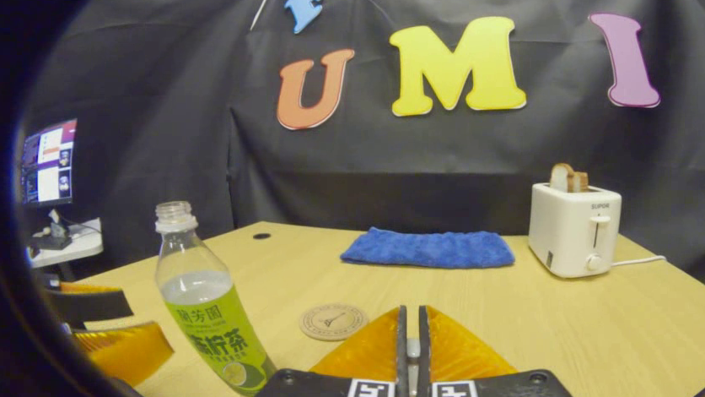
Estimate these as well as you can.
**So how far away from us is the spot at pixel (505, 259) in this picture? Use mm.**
It's 431mm away.

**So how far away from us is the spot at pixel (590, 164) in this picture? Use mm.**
It's 421mm away.

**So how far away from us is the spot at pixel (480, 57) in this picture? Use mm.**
It's 537mm away.

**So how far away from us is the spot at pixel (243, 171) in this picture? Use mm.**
It's 994mm away.

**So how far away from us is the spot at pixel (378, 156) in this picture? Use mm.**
It's 718mm away.

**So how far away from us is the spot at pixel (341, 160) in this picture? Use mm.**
It's 773mm away.

